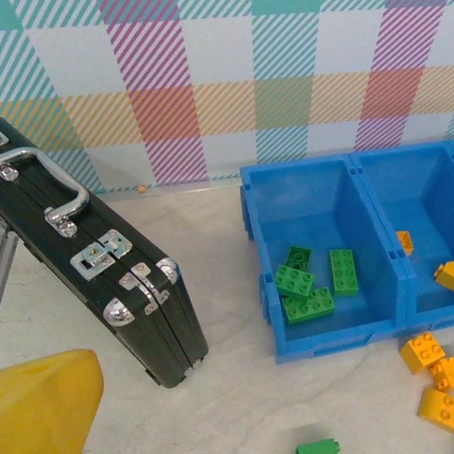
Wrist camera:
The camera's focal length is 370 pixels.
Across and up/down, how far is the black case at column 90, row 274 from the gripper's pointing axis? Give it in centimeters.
The sideways and vertical offset from the gripper's axis to the black case at column 90, row 274 is 14.3 cm left and 7.8 cm down.

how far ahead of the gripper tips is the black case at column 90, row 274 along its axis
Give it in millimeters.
That'd be 163 mm.

